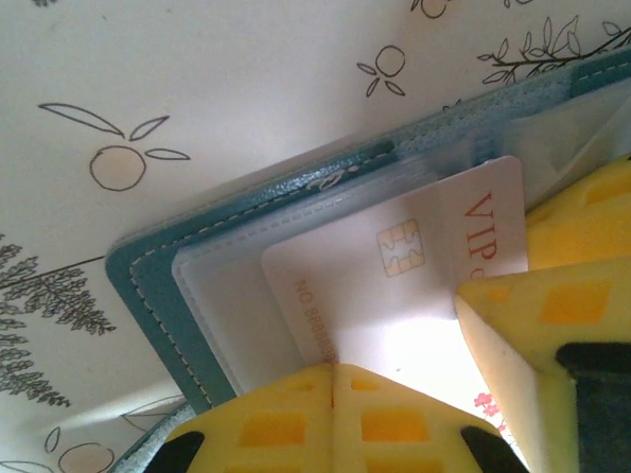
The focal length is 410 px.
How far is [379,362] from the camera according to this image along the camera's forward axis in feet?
0.308

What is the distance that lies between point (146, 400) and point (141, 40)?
7.2 centimetres

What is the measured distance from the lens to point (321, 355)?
0.089 metres

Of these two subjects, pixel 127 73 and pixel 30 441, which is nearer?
pixel 127 73

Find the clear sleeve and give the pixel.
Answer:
(220,284)

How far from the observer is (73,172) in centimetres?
6.8

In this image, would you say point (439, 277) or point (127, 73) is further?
point (439, 277)

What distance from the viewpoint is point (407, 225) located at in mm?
82

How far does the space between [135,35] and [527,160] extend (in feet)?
0.259

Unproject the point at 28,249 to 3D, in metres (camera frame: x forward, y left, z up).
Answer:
(0.071, 0.049, -0.002)

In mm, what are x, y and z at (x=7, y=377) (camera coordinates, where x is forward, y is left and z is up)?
(79, 58, -27)

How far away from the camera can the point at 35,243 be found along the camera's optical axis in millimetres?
71

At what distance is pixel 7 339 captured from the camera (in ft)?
0.249

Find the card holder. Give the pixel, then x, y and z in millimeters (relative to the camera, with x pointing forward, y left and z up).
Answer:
(151, 284), at (78, 31, -9)

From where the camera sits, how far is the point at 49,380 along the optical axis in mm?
82

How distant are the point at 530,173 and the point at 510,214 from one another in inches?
0.47

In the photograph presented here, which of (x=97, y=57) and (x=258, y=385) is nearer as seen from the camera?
(x=97, y=57)

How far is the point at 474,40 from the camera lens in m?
0.080

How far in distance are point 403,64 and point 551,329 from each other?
53 millimetres
